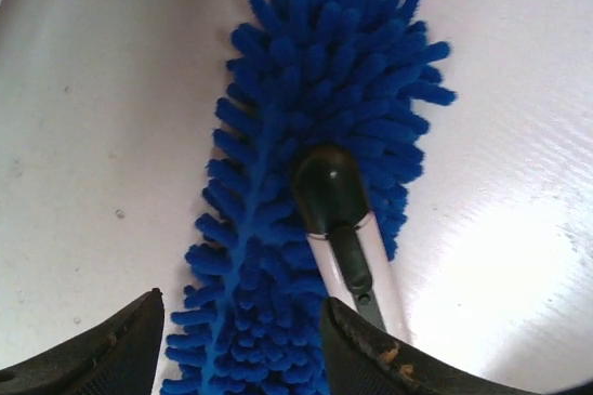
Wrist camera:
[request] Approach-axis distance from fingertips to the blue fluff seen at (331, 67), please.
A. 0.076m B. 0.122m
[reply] A
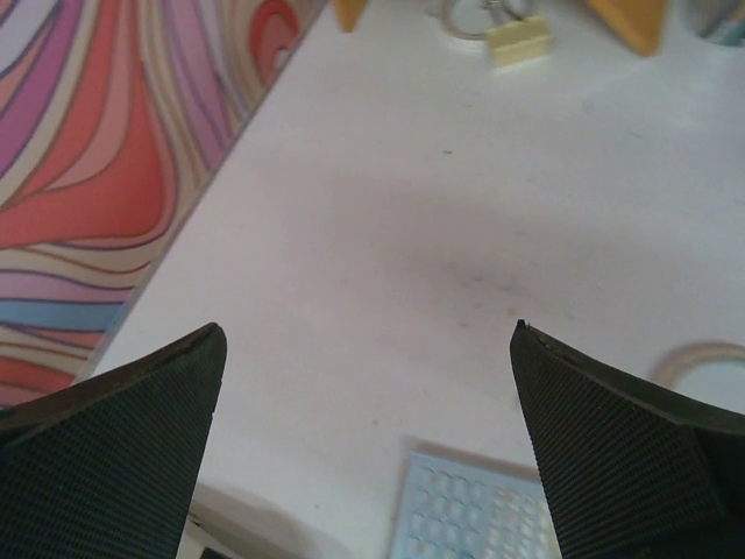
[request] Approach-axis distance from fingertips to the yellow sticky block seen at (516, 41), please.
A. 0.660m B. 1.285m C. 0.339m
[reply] C
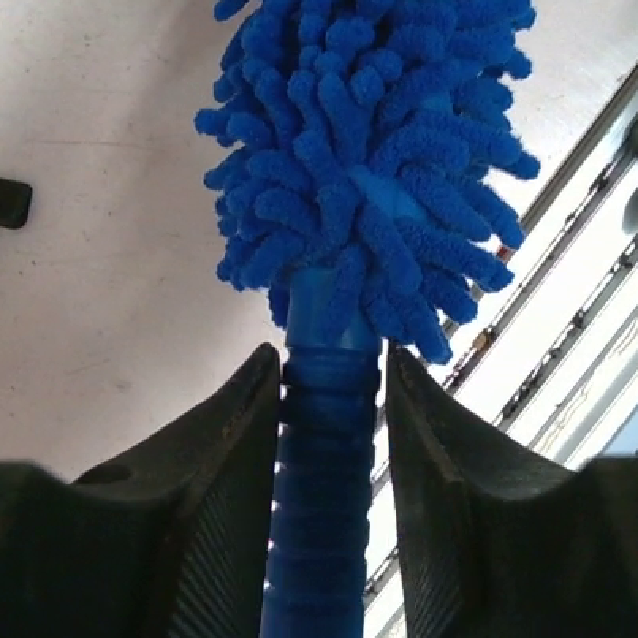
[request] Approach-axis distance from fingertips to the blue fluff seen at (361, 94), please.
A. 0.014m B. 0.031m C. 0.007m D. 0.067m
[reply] B
